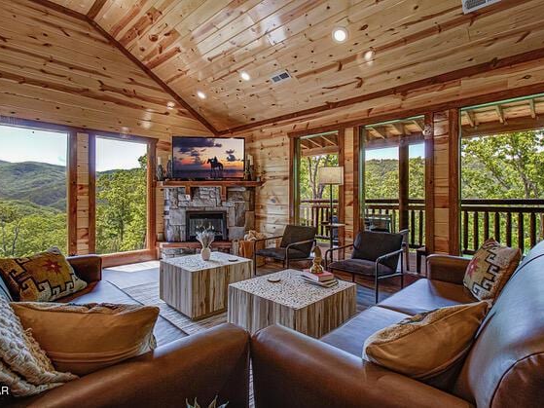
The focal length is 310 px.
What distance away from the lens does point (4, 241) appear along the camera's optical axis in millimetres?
4410

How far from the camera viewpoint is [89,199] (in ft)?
16.6

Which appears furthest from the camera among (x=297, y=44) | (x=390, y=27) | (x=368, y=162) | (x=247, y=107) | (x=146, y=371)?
(x=247, y=107)

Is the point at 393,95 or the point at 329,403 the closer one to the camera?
the point at 329,403

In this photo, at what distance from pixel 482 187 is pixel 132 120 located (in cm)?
544

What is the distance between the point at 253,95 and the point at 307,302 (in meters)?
3.89

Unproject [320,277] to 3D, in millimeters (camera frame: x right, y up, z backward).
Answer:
(414, -618, -2642)

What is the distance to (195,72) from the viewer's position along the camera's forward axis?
505cm

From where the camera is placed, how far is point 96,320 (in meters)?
1.06

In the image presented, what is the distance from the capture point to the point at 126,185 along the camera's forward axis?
217 inches

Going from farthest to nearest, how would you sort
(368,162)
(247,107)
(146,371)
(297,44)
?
(247,107)
(368,162)
(297,44)
(146,371)

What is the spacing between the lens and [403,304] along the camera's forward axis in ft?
7.20

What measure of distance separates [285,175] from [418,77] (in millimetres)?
2565

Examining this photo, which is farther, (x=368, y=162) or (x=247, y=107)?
(x=247, y=107)

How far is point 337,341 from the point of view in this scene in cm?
167

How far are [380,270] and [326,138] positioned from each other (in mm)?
2569

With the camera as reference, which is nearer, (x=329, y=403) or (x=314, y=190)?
(x=329, y=403)

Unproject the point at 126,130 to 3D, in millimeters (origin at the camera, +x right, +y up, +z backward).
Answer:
(-2519, 1263, -5427)

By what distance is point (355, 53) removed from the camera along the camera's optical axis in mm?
3715

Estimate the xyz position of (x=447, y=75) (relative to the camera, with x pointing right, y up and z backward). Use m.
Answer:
(2.06, 1.51, -3.64)

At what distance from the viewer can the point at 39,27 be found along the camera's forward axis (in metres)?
4.42

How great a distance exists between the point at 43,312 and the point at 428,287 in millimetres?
2573

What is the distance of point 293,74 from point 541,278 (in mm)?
3888
